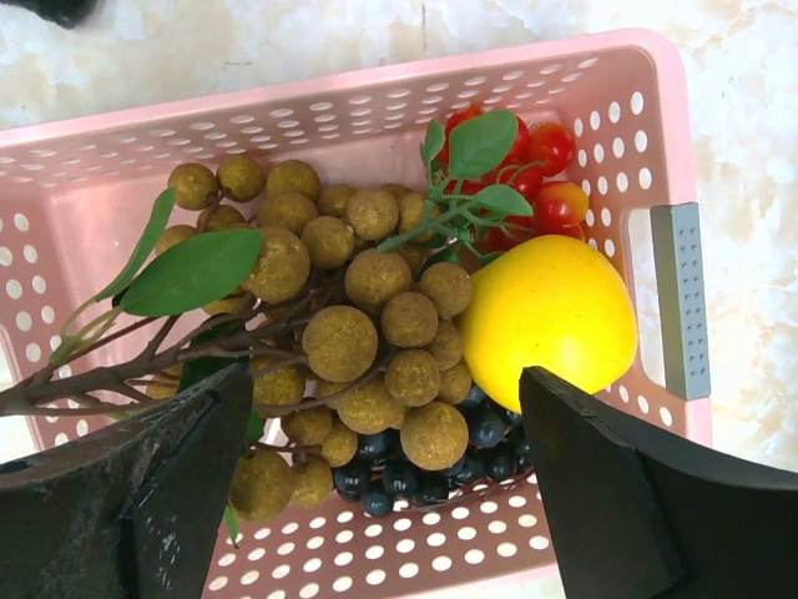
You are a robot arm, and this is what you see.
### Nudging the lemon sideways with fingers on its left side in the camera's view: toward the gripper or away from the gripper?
away from the gripper

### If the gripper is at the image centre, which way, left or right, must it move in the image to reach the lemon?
right

